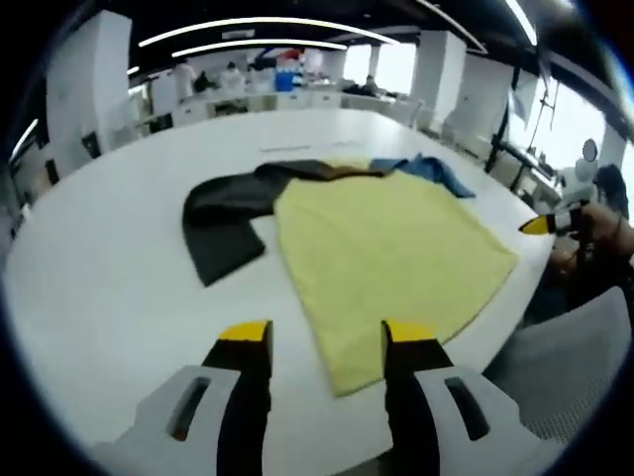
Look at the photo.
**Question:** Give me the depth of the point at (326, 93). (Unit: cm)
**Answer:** 210.8 cm

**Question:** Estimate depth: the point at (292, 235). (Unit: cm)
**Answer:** 26.4 cm

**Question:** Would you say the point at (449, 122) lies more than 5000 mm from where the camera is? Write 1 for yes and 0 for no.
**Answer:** 0

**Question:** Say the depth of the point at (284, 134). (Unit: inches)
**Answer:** 23.3 in

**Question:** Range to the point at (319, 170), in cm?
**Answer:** 37.5 cm

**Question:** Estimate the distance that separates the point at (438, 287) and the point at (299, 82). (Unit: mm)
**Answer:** 6035 mm

